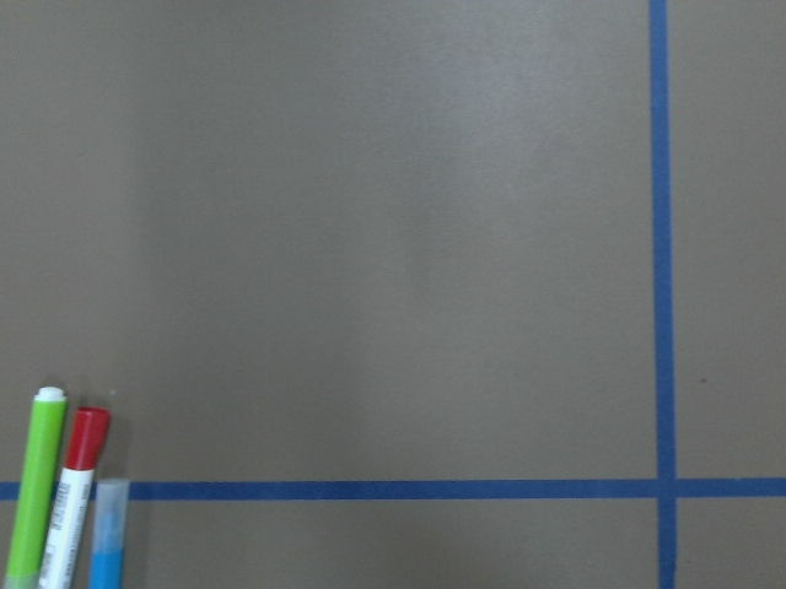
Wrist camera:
Is the lime green pen at (47, 416)'s pixel x-coordinate less than half the image width?
yes
Which way should the gripper drift, left or right, to bump into the blue pen at (111, 490)?
left
Going by the picture, should the blue pen at (111, 490) be shifted right or left to make it more off-centre?
left
